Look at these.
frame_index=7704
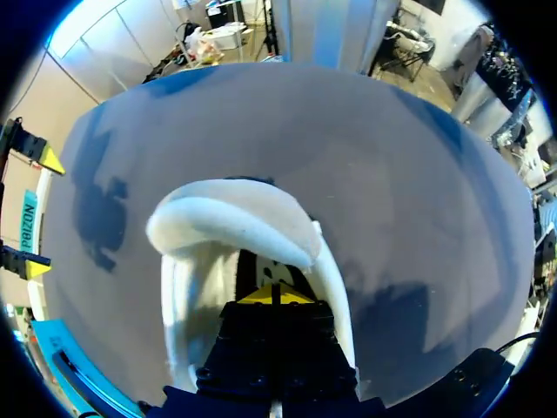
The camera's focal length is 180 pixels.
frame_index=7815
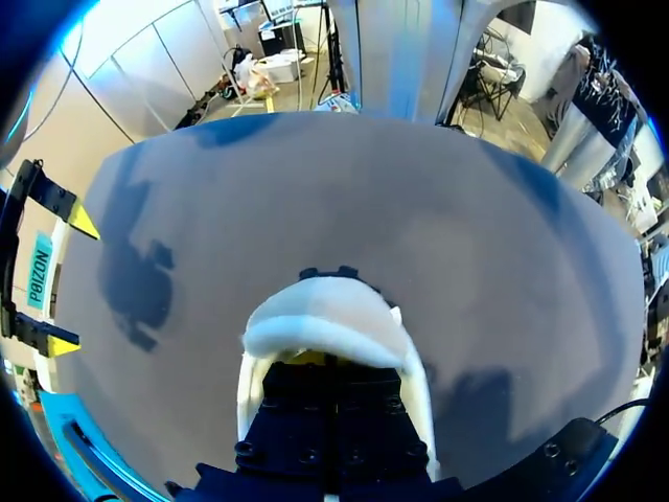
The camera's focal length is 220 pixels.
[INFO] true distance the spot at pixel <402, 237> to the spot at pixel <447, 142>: 148 mm
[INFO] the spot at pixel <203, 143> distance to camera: 261 mm
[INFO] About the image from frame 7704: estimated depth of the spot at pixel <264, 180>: 168 mm
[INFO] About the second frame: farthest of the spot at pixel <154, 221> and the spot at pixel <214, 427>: the spot at pixel <154, 221>
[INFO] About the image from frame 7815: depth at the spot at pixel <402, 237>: 184 mm
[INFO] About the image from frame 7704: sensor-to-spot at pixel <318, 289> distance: 74 mm
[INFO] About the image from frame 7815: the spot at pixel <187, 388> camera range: 156 mm
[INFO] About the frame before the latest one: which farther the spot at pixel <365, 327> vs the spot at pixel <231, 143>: the spot at pixel <231, 143>
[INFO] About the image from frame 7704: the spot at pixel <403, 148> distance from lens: 166 mm
